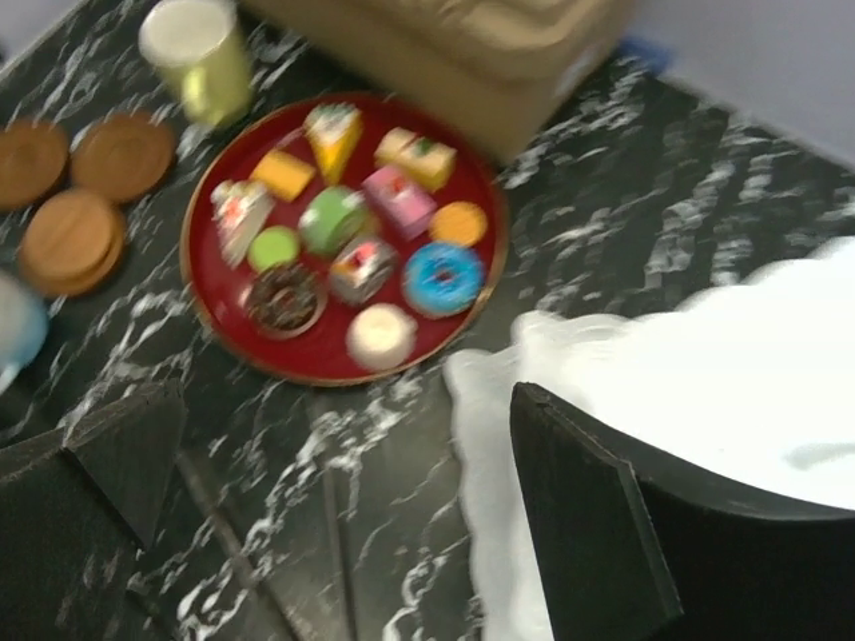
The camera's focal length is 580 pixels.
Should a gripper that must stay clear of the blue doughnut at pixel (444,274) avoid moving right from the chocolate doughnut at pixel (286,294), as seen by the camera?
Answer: Yes.
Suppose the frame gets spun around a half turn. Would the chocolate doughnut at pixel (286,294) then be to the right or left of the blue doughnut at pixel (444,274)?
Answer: Right.
